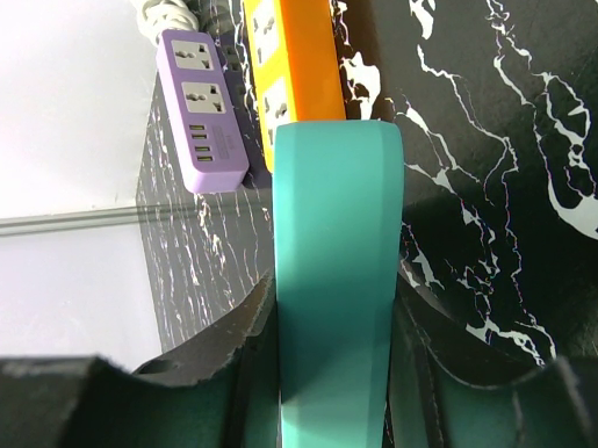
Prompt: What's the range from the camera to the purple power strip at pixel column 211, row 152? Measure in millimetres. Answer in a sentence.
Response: The camera is separated from the purple power strip at pixel column 211, row 152 by 374 millimetres.

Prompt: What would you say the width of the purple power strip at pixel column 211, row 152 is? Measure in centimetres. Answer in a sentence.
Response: The purple power strip at pixel column 211, row 152 measures 5 centimetres across.

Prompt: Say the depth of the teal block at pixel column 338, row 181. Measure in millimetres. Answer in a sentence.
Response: The distance between the lens and the teal block at pixel column 338, row 181 is 104 millimetres.

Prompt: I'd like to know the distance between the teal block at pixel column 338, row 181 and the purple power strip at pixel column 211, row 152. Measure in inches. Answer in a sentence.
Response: The Euclidean distance from the teal block at pixel column 338, row 181 to the purple power strip at pixel column 211, row 152 measures 12 inches.

